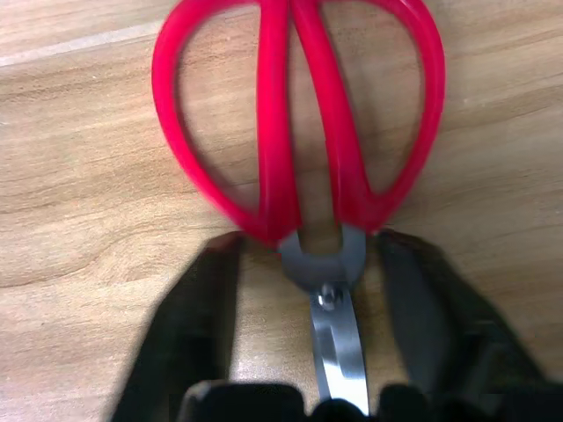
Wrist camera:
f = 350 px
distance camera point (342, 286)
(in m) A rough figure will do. 0.10
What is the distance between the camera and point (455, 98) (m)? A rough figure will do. 0.11
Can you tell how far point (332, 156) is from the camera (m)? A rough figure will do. 0.11
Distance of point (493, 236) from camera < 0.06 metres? No.
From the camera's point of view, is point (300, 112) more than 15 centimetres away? No.
